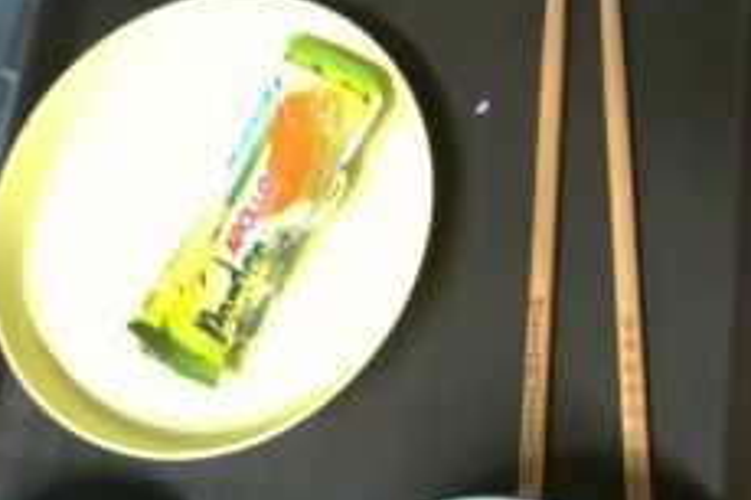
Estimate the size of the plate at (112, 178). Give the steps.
Physical size ≈ 18.4 cm
Edge pixels: (101, 443), (318, 7)
Apparent size = sqrt((318 - 101)^2 + (443 - 7)^2) = 487 px
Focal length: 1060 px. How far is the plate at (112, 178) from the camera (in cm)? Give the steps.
Distance from the camera = focal length * physical size / apparent size = 1060 * 18.4 / 487 = 40.0 cm
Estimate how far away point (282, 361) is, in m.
0.388
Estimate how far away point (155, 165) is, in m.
0.434
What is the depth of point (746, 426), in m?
0.319
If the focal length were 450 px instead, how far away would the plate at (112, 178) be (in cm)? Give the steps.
Distance from the camera = focal length * physical size / apparent size = 450 * 18.4 / 487 = 17.0 cm
